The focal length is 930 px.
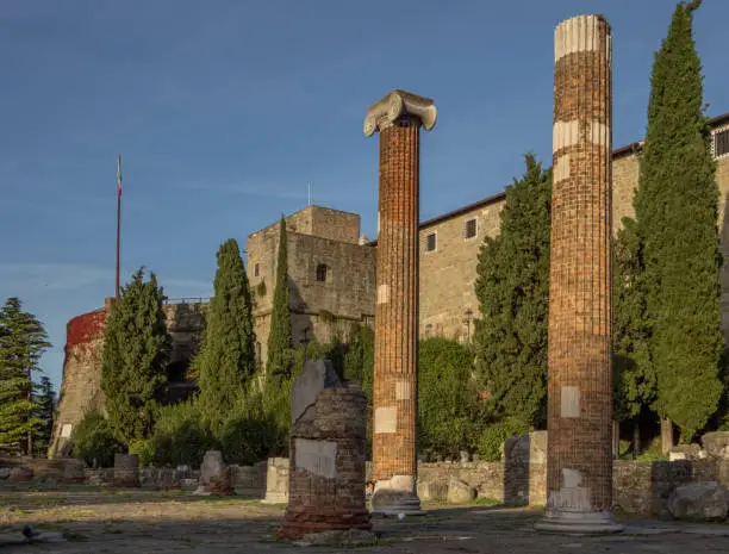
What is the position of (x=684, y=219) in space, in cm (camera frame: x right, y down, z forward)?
(716, -128, 2083)

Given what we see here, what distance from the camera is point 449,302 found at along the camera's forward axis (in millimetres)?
33844

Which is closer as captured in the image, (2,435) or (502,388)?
(502,388)

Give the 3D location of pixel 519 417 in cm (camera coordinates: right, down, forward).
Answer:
(402, 363, 2403)

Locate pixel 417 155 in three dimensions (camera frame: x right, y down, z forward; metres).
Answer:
(0.84, -1.93, 14.80)

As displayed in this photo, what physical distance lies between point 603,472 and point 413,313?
4.77m

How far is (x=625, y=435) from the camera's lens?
77.6 ft

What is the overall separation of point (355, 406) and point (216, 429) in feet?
69.9

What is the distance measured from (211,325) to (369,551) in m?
26.0

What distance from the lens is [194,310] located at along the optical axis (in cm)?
4078

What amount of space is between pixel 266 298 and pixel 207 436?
26.9 ft

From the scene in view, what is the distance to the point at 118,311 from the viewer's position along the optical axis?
120 feet

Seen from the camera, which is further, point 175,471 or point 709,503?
point 175,471

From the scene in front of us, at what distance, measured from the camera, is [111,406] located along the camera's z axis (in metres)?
35.0

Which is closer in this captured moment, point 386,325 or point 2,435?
point 386,325

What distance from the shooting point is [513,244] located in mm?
25625

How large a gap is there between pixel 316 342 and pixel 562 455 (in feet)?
75.3

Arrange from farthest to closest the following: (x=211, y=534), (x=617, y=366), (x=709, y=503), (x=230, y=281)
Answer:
1. (x=230, y=281)
2. (x=617, y=366)
3. (x=709, y=503)
4. (x=211, y=534)

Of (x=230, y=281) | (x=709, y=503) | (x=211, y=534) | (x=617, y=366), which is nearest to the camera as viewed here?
(x=211, y=534)

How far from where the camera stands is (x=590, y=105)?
1106 centimetres

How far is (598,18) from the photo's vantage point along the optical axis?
36.8 ft

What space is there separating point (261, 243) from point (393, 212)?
22.9 m

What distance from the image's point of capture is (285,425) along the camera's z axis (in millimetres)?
26031
